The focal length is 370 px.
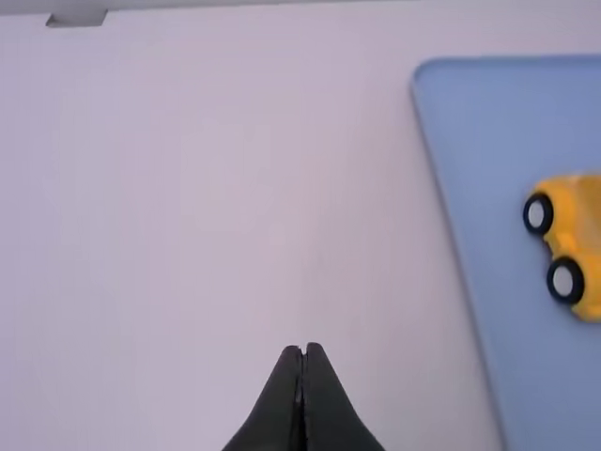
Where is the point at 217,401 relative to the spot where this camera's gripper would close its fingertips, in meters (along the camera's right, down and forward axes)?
(-0.048, 0.062, 0.111)

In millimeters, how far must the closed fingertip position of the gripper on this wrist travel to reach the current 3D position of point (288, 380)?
23

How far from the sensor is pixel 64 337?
8.92 inches

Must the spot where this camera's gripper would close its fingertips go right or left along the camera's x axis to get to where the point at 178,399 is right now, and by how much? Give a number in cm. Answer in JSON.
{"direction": "left", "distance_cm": 7.0}

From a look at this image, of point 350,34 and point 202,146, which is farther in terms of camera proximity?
point 350,34

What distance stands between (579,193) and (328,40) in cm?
28.5

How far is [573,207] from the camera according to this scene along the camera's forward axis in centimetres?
22.2

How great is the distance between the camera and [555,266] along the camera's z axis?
0.226 m

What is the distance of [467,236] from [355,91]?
0.571 ft

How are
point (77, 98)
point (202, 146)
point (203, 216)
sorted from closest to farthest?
point (203, 216) → point (202, 146) → point (77, 98)

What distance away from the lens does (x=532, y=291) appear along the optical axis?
9.24 inches

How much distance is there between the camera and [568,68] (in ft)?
1.171

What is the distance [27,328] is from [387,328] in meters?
0.226

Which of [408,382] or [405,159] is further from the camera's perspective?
[405,159]

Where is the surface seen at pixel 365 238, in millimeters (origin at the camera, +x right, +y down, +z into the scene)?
(45, 6, 261)

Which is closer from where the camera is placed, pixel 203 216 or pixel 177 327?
pixel 177 327

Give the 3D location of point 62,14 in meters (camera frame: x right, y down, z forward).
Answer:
(-0.287, -0.258, 0.438)

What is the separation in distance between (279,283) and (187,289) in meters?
0.061

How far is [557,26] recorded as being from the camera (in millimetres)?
400

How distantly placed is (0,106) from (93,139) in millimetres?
112

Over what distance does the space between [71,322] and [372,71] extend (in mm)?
331

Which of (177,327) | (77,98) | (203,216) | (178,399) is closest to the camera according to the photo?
(178,399)

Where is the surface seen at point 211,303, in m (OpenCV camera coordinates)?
(-0.058, 0.047, 0.237)

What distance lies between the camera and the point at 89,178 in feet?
0.968

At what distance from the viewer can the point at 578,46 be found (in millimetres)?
380

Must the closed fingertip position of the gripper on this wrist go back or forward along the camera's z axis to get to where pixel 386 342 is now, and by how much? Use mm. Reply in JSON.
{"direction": "forward", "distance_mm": 127}

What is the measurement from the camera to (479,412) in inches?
7.89
